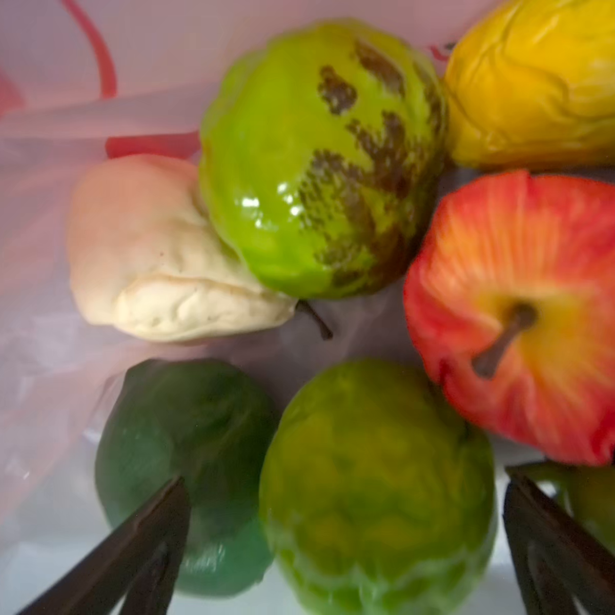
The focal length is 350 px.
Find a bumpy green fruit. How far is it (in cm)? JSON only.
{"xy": [326, 118], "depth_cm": 8.1}
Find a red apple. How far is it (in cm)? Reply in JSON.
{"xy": [551, 285], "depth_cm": 7.0}
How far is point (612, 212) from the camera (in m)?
0.067
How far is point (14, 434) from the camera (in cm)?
22.5
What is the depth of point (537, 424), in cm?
7.5
